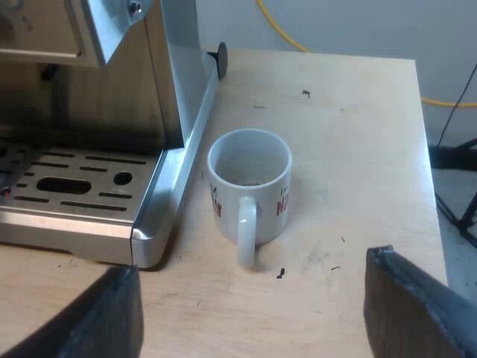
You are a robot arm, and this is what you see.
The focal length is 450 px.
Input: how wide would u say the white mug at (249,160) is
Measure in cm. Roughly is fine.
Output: About 8cm.
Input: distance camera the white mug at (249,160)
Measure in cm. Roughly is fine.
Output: About 48cm.
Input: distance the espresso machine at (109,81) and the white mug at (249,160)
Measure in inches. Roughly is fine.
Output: About 6in.
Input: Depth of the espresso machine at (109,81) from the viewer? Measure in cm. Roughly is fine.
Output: About 45cm.
